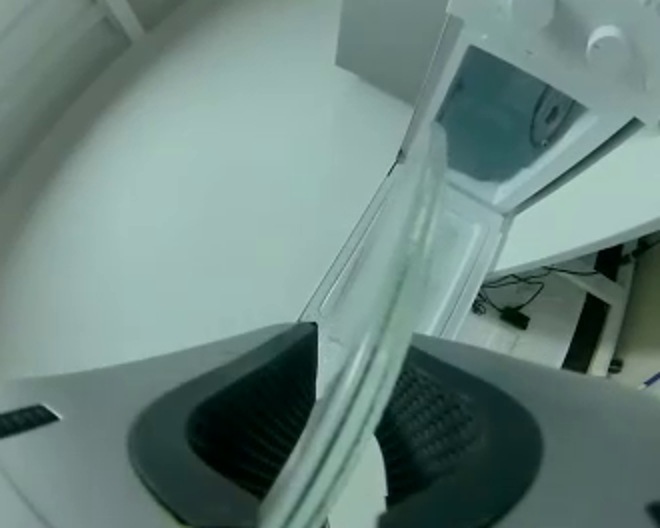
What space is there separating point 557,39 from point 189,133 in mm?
1396

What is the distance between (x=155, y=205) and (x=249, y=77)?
750 millimetres

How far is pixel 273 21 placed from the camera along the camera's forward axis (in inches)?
52.20

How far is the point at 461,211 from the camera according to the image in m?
0.529

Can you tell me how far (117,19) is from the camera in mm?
1193

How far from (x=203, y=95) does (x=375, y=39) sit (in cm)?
87.4

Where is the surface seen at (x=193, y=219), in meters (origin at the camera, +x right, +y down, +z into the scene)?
(-0.542, -0.159, 1.142)

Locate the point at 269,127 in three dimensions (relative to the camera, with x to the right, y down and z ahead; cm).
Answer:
(-27.0, -57.6, 119.3)

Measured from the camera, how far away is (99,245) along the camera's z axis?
3.780ft

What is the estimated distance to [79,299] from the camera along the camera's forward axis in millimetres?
1119

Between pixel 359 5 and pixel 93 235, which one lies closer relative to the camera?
pixel 359 5

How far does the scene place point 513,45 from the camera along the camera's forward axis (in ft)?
0.764

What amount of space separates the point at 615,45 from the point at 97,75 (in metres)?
2.385

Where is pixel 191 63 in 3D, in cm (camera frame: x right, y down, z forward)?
(-77.4, -103.0, 130.5)

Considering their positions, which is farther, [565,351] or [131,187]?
[131,187]

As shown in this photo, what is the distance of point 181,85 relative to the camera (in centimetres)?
127.5

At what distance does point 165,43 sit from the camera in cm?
136.0

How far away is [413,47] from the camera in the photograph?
0.846m

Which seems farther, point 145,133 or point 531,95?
point 145,133

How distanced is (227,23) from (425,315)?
1.851 m

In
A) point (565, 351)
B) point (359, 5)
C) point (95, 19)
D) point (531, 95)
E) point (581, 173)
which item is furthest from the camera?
point (95, 19)

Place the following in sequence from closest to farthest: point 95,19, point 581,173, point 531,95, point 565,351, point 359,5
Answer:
point 581,173
point 531,95
point 359,5
point 565,351
point 95,19

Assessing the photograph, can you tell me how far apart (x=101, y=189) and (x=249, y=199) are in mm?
754
